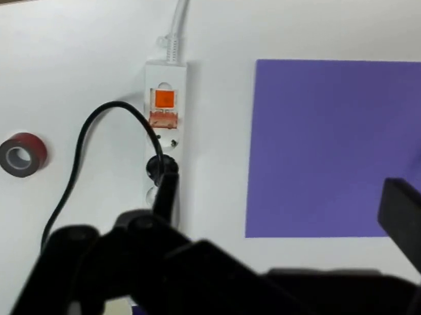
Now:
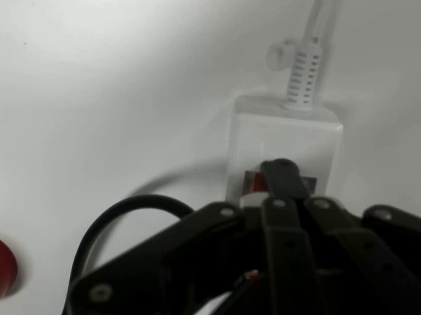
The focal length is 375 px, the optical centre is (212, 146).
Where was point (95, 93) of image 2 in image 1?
[83, 61]
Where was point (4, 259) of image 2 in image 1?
[41, 146]
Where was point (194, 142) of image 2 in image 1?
[130, 82]
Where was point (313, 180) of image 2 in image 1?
[177, 90]
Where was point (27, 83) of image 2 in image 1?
[51, 58]
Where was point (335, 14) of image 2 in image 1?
[184, 23]
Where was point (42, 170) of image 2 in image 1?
[58, 99]
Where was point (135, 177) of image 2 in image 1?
[103, 101]
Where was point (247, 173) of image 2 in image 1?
[151, 89]
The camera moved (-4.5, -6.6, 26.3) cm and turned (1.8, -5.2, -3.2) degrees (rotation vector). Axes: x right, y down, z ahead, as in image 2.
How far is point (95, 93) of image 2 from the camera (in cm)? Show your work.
Same point in image 1: (83, 61)
Lens distortion: small
Without the rotation = (83, 61) rotated by (-1.8, 5.2, 3.2) degrees = (125, 69)
Disparity in x = 125 − 95 = 30 px
Pixels from centre = 125 − 212 = -87 px
Depth = (focal length × move right − pixels from centre × move ahead) ÷ disparity = (375 × (-4.5) − (-87) × 26.3) ÷ 30 = (-1687.5 − (-2288.1)) ÷ 30 = 600.6 ÷ 30 = 20.0 cm
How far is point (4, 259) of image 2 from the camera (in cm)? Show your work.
Same point in image 1: (41, 146)
Lens distortion: small
Without the rotation = (41, 146) rotated by (-1.8, 5.2, 3.2) degrees = (80, 149)
Disparity in y = 149 − 259 = -110 px
Pixels from centre = 149 − 146 = 3 px
Depth = (focal length × move down − pixels from centre × move ahead) ÷ disparity = (375 × (-6.6) − 3 × 26.3) ÷ (-110) = (-2475 − 78.9) ÷ (-110) = -2553.9 ÷ (-110) = 23.2 cm
